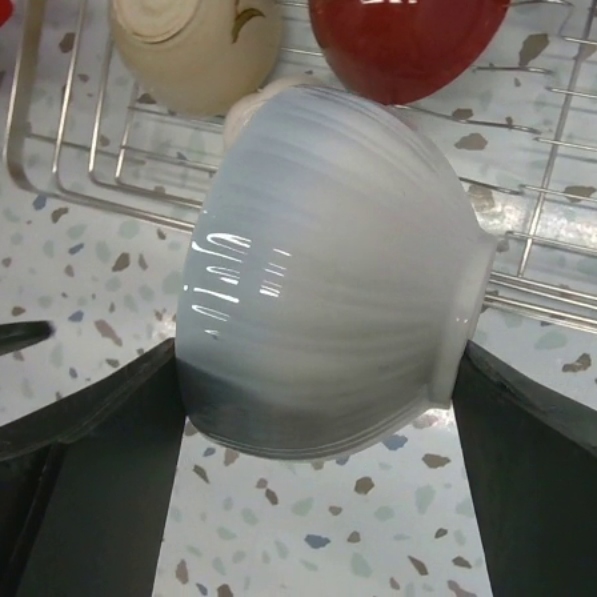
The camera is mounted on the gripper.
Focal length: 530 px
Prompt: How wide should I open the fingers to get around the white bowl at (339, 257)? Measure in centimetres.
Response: 7.0 cm

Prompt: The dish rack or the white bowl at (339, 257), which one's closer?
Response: the white bowl

